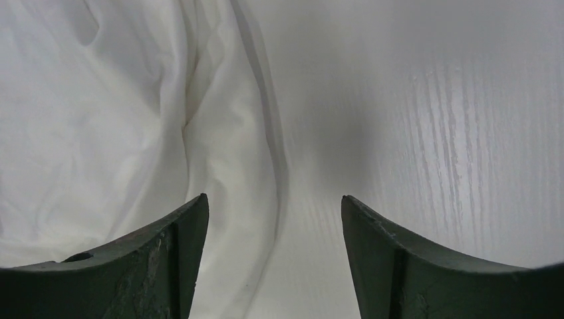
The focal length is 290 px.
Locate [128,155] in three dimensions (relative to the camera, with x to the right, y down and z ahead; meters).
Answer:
(-0.123, -0.005, 0.227)

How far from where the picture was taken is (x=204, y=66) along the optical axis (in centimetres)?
19.4

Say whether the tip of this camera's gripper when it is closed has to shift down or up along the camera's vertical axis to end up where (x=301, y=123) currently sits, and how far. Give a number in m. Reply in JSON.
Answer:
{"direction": "up", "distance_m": 0.045}

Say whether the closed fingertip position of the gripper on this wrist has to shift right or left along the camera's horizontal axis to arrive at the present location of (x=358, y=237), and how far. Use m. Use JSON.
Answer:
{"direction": "right", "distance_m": 0.035}

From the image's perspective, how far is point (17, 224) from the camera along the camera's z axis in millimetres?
281

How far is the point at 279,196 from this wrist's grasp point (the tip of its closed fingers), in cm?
5.2

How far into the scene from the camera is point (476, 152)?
0.531ft

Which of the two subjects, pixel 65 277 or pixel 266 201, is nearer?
pixel 65 277

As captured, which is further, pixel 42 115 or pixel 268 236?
pixel 42 115

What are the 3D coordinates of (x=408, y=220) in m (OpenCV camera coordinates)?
(0.080, 0.037, 0.180)

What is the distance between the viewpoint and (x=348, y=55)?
169mm

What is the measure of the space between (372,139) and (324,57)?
0.058 meters

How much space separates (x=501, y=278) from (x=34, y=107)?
1.058ft

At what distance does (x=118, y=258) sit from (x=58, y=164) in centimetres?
23.9

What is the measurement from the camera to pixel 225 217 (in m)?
0.216

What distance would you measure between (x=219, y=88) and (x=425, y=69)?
128 mm

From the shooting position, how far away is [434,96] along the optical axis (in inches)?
6.36

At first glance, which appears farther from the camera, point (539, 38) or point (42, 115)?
point (42, 115)

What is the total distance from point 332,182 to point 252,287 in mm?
107

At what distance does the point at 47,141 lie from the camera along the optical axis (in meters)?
0.247

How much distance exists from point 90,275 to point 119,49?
20.3cm

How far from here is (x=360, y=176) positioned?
0.598 feet

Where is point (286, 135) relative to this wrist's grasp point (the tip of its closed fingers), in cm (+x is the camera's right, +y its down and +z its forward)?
(0.7, -3.7, 4.1)

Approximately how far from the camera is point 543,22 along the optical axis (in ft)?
0.464

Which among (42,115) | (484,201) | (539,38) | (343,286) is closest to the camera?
(539,38)

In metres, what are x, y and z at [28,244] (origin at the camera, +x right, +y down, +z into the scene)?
(-0.254, 0.083, 0.283)

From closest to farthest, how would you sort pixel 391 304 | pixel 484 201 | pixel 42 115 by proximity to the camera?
pixel 391 304 → pixel 484 201 → pixel 42 115
